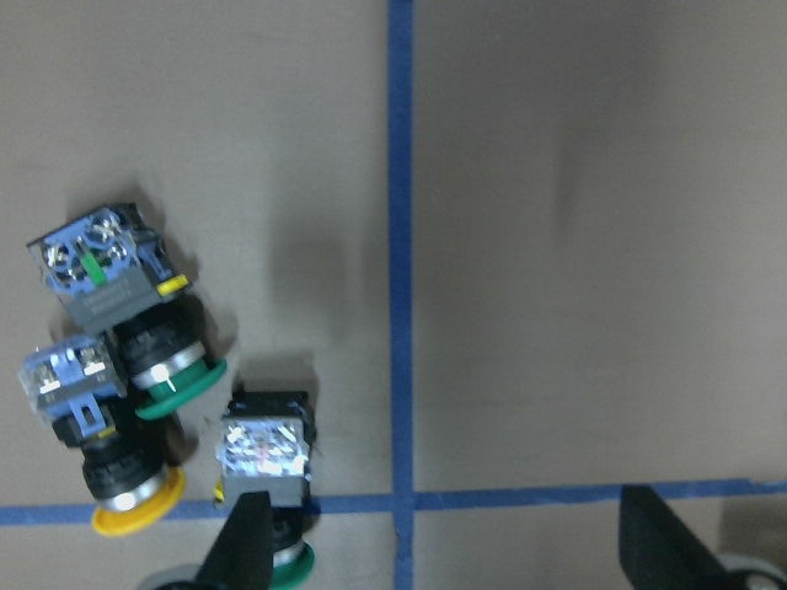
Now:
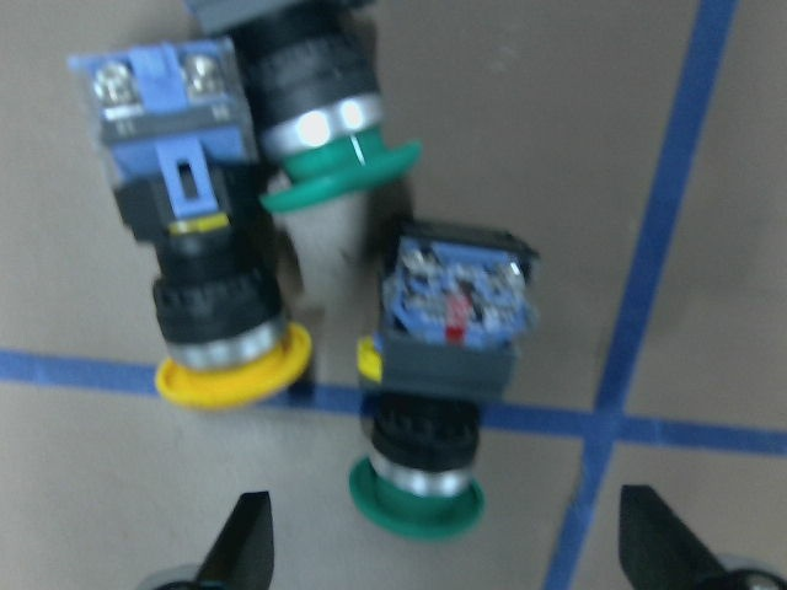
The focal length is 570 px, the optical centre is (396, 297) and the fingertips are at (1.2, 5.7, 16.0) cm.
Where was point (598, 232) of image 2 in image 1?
[363, 384]
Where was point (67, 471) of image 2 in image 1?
[52, 578]
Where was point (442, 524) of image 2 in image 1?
[289, 581]
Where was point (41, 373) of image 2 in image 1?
[29, 517]
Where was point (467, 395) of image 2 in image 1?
[280, 503]
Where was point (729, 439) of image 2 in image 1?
[493, 499]
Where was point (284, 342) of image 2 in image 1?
[171, 481]
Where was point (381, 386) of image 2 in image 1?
[226, 505]
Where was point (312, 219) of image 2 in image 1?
[183, 407]
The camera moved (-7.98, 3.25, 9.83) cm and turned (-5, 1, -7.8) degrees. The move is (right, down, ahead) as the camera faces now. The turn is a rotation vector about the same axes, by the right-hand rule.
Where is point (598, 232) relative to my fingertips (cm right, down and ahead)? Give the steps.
Match in image 1: (363, 384)
Lens distortion: small
Corrected for the turn = (363, 384) rotated by (5, -1, 7.8) degrees = (345, 328)
Shift in x = 345 - 598 = -253 px
Pixels from centre = 345 - 396 = -51 px
Depth = (focal length * move right - pixels from centre * move ahead) / shift = (570 * (-7.98) - (-51) * 9.83) / (-253) = (-4548.6 - (-501.33)) / (-253) = -4047.27 / (-253) = 16.0 cm
Right of the camera = (x - centre x) * depth / focal length = (598 - 396) * 16.0 / 570 = 5.7 cm
Down from the camera = (y - centre y) * depth / focal length = (232 - 297) * 16.0 / 570 = -1.8 cm
Offset = (right, down, depth) - fingertips = (5.7, -1.8, 16.0) - (1.2, 5.7, 16.0) = (4.5, -7.5, 0.0) cm
Between the fingers? no
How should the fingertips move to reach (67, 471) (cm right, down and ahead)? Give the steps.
Match in image 1: (52, 578)
Lens distortion: small
Corrected for the turn = (52, 578) rotated by (5, -1, 7.8) degrees = (20, 473)
Shift in x = 20 - 67 = -47 px
Pixels from centre = 20 - 396 = -376 px
Depth = (focal length * move right - pixels from centre * move ahead) / shift = (570 * (-7.98) - (-376) * 9.83) / (-47) = (-4548.6 - (-3696.08)) / (-47) = -852.52 / (-47) = 18.1 cm
Right of the camera = (x - centre x) * depth / focal length = (67 - 396) * 18.1 / 570 = -10.4 cm
Down from the camera = (y - centre y) * depth / focal length = (471 - 297) * 18.1 / 570 = 5.5 cm
Offset = (right, down, depth) - fingertips = (-10.4, 5.5, 18.1) - (1.2, 5.7, 16.0) = (-11.6, -0.2, 2.1) cm
Between the fingers? no
